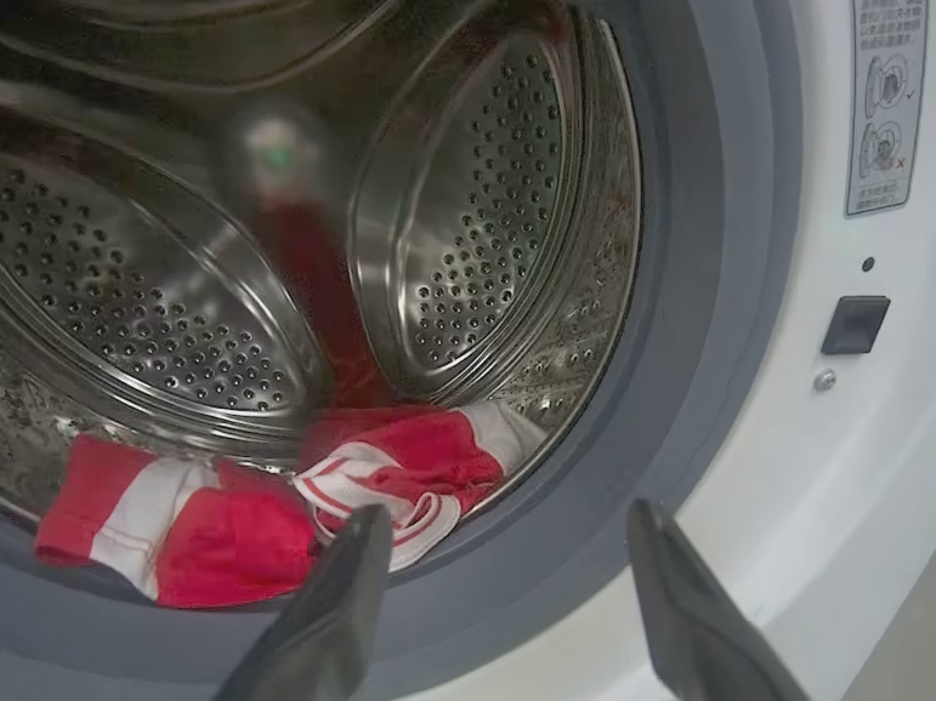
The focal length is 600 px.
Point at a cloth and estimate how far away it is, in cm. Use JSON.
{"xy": [208, 531], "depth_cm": 26.7}
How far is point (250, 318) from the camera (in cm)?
49.0
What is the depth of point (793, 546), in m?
0.26
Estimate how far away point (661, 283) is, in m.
0.21
